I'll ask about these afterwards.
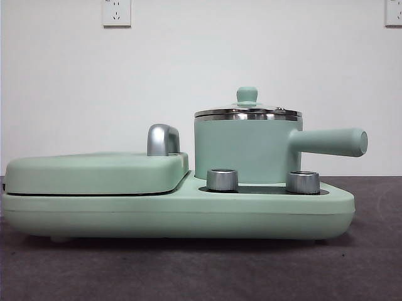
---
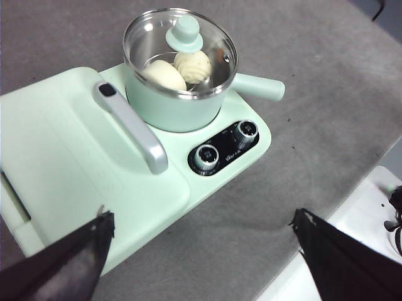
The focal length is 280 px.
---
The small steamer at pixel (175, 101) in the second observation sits 35.7 centimeters from the camera.
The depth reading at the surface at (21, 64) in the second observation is 48.7 centimeters.
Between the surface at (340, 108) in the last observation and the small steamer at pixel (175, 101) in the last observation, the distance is 41.6 centimeters.
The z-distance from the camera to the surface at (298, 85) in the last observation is 62.0 centimeters.
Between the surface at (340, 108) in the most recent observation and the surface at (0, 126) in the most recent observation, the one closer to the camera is the surface at (0, 126) in the most recent observation.
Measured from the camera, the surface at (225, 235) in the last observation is 42.5 centimeters away.
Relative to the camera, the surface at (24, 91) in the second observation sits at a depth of 36.8 centimeters.
